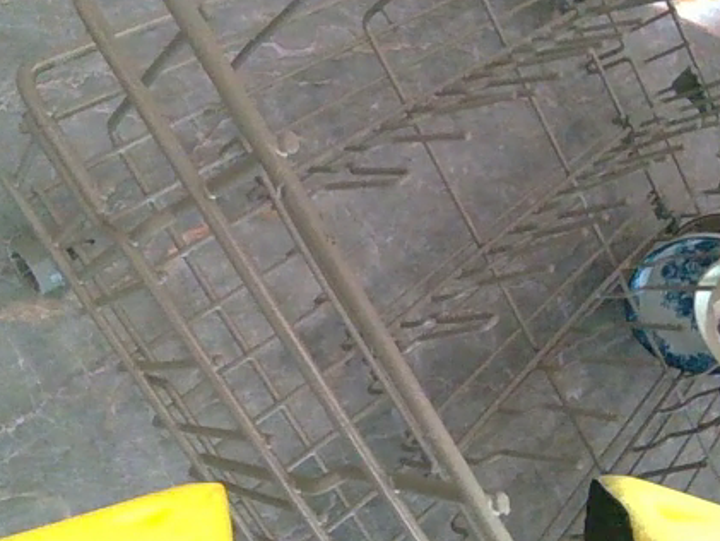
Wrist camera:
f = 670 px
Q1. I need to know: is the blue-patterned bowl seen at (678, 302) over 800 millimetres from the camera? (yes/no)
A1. no

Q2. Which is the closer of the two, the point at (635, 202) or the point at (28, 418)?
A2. the point at (28, 418)

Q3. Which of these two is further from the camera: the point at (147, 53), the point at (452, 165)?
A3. the point at (452, 165)

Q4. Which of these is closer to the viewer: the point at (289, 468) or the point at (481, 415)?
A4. the point at (289, 468)

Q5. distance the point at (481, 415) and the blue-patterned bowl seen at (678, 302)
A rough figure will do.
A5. 188 millimetres

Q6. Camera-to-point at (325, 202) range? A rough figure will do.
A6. 418 millimetres

